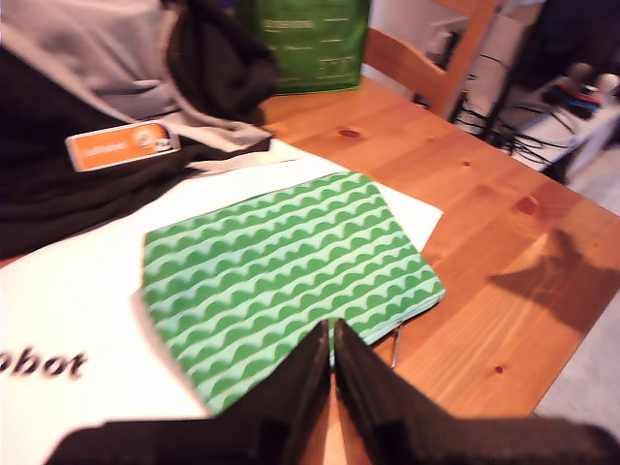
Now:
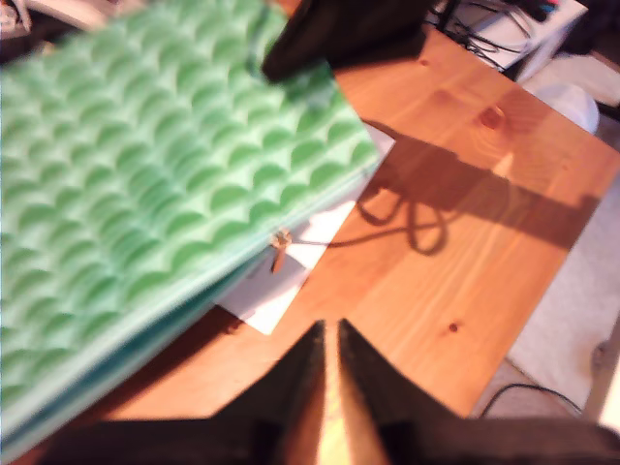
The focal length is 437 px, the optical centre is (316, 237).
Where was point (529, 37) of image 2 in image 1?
[574, 133]
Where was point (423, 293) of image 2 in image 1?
[472, 341]
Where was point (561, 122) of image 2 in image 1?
[591, 208]
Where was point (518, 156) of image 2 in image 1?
[552, 236]
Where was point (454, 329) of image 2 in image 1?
[500, 371]
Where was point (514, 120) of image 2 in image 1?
[548, 207]
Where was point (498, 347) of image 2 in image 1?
[538, 386]
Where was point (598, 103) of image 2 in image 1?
out of view
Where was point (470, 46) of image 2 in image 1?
[516, 143]
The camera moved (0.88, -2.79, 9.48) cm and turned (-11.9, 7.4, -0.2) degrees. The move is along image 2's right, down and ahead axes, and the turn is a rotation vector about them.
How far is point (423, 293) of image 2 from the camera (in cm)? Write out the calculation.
Same point in image 1: (472, 341)
Lens distortion: small
With the camera's turn undone = (472, 341) rotated by (11.9, -7.4, 0.2) degrees = (407, 247)
Disparity in y = 247 - 293 = -46 px
Pixels from centre = 247 - 237 = 10 px
Depth = (focal length × move down - pixels from centre × move ahead) / disparity = (437 × (-2.79) - 10 × 9.48) / (-46) = (-1219.23 - 94.8) / (-46) = -1314.03 / (-46) = 28.6 cm
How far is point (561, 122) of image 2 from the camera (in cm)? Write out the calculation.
Same point in image 1: (591, 208)
Lens distortion: small
With the camera's turn undone = (591, 208) rotated by (11.9, -7.4, 0.2) degrees = (526, 120)
Disparity in x = 526 - 561 = -35 px
Pixels from centre = 526 - 316 = 210 px
Depth = (focal length × move right - pixels from centre × move ahead) / disparity = (437 × 0.88 - 210 × 9.48) / (-35) = (384.56 - 1990.8) / (-35) = -1606.24 / (-35) = 45.9 cm
